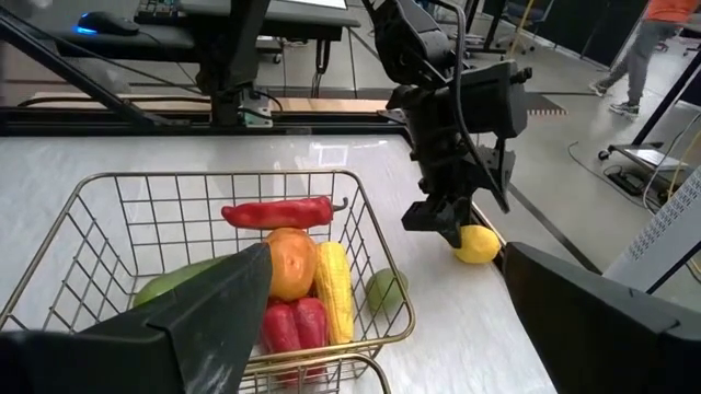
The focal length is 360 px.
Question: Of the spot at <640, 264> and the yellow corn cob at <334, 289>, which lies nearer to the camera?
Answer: The yellow corn cob at <334, 289>.

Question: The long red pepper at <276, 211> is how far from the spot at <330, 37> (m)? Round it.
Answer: 0.78 m.

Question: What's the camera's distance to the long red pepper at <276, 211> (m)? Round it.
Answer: 0.38 m.

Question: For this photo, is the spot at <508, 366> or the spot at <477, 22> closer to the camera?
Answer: The spot at <508, 366>.

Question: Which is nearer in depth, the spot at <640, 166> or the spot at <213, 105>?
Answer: The spot at <213, 105>.

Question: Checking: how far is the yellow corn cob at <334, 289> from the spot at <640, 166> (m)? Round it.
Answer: 3.22 m.

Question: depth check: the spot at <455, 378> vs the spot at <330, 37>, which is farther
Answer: The spot at <330, 37>.

